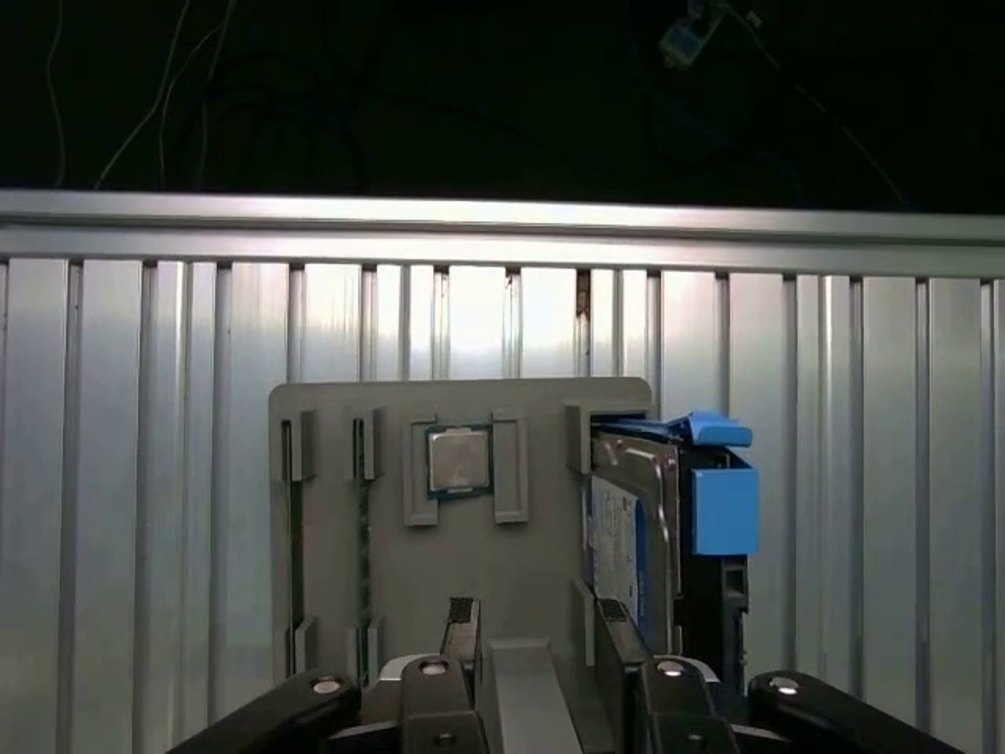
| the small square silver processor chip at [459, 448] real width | 3.2 centimeters. |
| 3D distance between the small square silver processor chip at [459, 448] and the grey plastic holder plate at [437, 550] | 5.7 centimeters. |
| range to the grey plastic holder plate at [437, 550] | 33.4 centimeters. |
